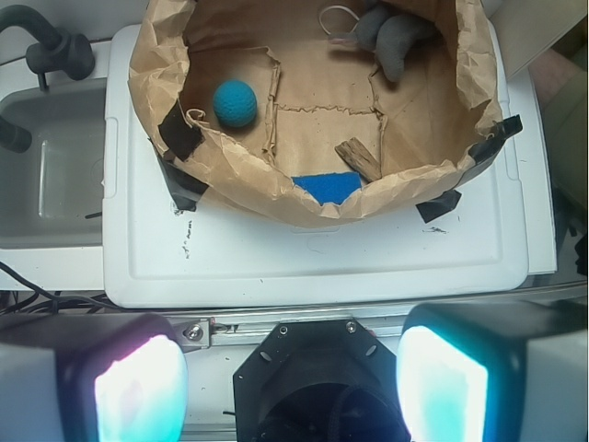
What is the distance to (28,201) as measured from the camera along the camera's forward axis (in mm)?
321

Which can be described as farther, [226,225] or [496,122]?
[226,225]

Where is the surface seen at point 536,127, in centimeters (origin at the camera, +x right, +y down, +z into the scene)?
(27.3, -10.4, 29.9)

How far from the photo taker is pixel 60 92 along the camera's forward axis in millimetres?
326

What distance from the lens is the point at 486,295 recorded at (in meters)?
0.286

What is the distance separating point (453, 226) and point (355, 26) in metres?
0.212

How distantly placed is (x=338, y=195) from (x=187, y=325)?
18.2 centimetres

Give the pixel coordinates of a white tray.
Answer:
(322, 262)

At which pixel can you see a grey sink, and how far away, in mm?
(46, 176), 326 mm

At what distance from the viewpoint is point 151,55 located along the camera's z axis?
7.69 inches

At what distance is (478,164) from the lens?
0.599ft

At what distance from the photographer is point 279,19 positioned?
287mm

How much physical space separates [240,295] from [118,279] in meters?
0.119

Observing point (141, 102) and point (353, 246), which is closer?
point (141, 102)

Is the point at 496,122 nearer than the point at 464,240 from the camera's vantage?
Yes

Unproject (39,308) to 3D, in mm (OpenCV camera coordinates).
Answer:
(-250, 86, 295)

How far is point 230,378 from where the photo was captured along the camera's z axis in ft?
0.914

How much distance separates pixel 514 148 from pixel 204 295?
0.346 meters

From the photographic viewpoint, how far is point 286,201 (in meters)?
0.174
